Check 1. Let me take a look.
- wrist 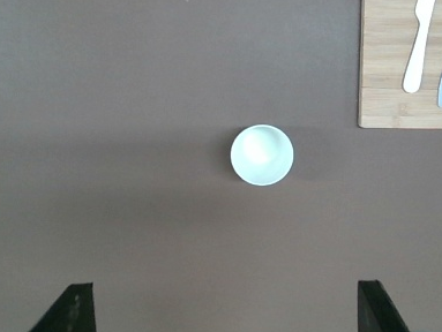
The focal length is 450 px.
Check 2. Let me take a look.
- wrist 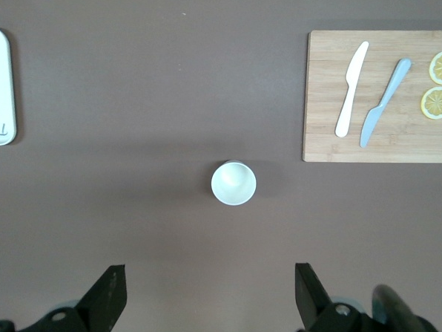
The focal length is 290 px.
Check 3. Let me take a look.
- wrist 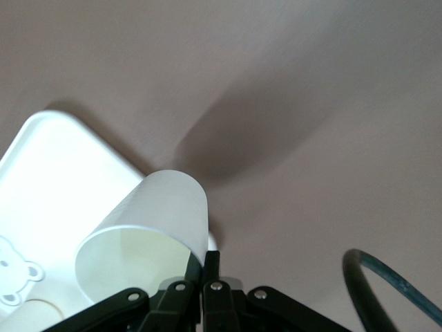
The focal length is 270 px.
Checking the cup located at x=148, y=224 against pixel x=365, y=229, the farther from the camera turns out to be pixel x=365, y=229.
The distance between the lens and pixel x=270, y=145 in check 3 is 233 mm.
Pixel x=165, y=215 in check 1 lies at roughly 660 mm from the camera.
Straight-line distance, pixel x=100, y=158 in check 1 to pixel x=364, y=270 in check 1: 414 mm.
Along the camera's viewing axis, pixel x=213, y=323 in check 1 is 687 mm out.
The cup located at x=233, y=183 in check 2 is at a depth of 561 mm.
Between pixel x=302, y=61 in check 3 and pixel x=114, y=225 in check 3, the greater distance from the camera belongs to pixel x=302, y=61 in check 3.
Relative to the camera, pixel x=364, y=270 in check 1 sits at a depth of 651 mm.
